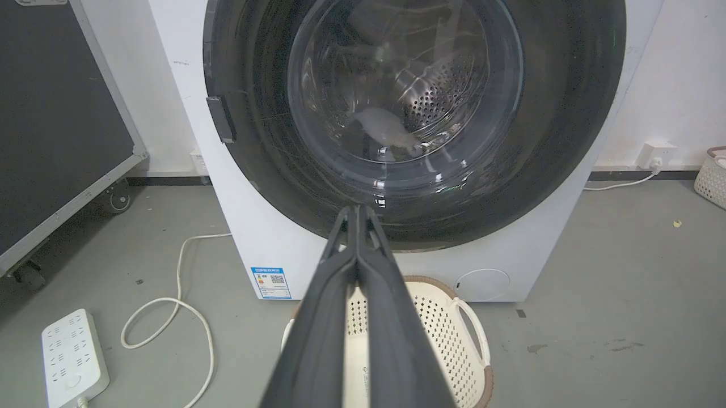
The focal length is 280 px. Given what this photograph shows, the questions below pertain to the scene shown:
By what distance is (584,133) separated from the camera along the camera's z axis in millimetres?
330

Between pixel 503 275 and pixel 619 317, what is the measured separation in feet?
1.03

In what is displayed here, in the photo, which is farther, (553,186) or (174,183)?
(174,183)

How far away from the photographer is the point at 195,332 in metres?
0.62

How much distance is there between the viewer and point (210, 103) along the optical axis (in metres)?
0.35

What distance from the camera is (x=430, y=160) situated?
457mm

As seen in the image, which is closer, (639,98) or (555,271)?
(555,271)

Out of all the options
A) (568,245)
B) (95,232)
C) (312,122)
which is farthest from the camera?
(95,232)

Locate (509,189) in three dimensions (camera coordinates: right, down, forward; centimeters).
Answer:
(21.4, -1.3, 39.5)

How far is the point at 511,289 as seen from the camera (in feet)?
1.93

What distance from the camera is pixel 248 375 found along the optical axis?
1.777 feet

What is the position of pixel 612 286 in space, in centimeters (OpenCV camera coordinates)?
(62.8, 22.0, 66.1)

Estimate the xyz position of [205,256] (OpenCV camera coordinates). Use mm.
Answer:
(-463, 175, 817)

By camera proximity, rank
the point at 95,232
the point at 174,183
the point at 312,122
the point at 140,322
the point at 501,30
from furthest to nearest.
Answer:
the point at 174,183 → the point at 95,232 → the point at 140,322 → the point at 312,122 → the point at 501,30

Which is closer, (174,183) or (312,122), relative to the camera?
(312,122)

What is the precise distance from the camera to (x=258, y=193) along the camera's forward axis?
17.08 inches

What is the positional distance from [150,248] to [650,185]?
1.79 m

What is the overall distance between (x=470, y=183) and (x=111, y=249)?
3.581 feet

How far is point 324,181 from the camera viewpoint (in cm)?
43.9

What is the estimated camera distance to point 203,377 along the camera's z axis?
0.54 m

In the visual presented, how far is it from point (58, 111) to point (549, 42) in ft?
3.87

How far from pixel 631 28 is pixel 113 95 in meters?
1.34

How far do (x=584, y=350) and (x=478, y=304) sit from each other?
0.718ft
